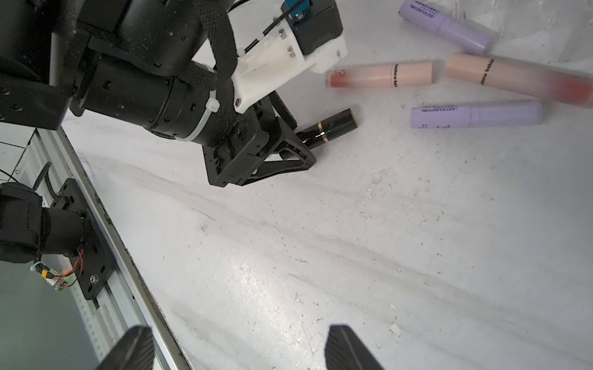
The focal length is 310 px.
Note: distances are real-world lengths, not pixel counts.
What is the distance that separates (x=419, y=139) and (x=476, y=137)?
0.04m

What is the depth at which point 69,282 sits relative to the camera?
43.9 cm

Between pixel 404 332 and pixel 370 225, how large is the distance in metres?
0.08

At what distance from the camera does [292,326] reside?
308 mm

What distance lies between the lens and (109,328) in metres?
0.40

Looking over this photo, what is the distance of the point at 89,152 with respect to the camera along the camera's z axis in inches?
19.23

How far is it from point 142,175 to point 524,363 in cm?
42.8

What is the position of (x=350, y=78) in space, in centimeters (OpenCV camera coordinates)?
(4.9, -9.7, 31.3)

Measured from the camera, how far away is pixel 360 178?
1.011 feet

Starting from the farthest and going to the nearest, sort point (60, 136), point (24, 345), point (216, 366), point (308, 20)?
point (60, 136) → point (24, 345) → point (216, 366) → point (308, 20)

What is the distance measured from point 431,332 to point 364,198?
0.11 meters

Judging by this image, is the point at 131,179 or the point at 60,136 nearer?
the point at 131,179

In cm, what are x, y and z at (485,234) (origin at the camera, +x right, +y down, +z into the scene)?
(13.6, 3.3, 26.7)

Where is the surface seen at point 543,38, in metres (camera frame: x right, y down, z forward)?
(0.185, -0.106, 0.274)

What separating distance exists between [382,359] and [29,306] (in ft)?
1.84

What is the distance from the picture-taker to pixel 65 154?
50.9 centimetres

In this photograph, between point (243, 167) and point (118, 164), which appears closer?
point (243, 167)

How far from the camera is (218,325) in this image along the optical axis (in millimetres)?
338

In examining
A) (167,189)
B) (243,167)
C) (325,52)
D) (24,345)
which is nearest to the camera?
(325,52)

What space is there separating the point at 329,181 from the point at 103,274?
0.34m

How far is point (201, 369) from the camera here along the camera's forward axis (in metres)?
0.34

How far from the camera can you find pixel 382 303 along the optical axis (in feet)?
0.93
